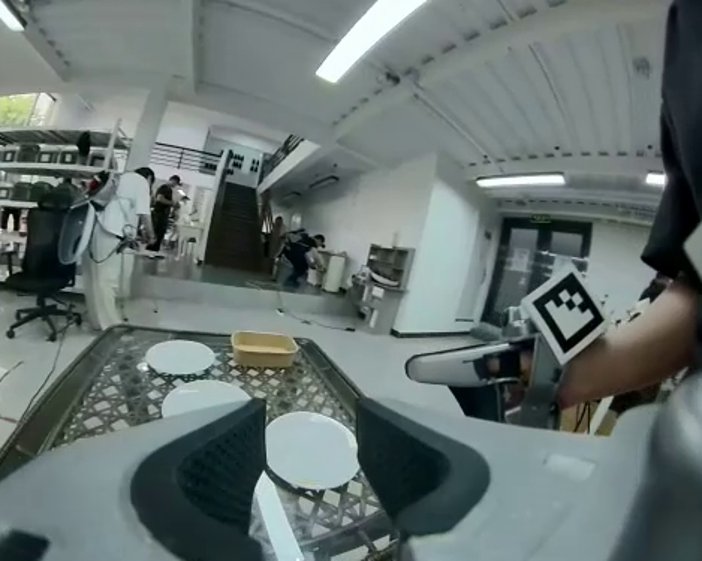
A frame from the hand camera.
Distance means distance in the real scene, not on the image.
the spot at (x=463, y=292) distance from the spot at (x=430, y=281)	112.2 centimetres
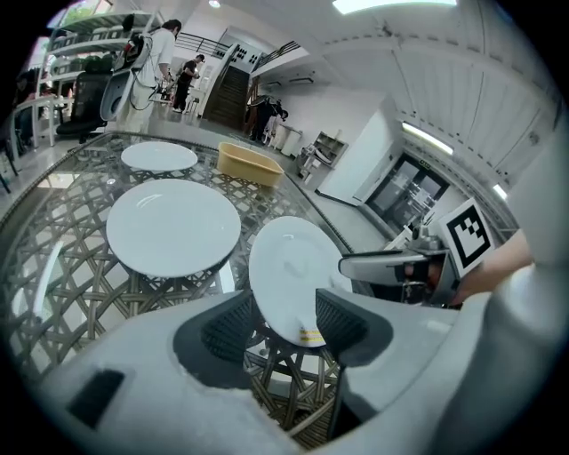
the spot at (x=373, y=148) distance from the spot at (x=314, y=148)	161.8 centimetres
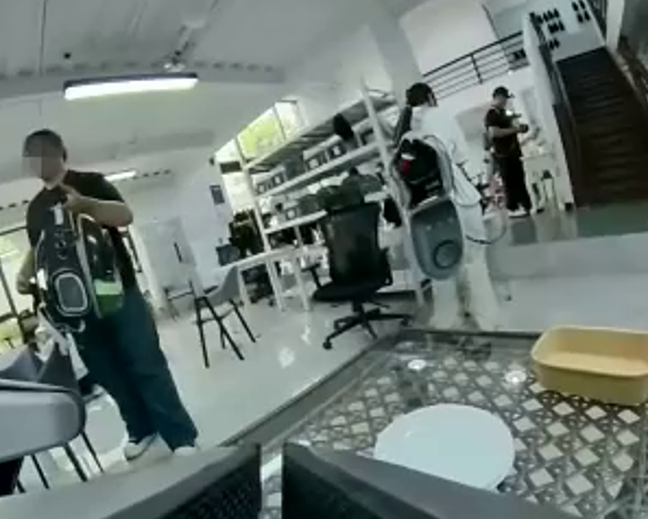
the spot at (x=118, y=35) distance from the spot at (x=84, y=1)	51.2 centimetres
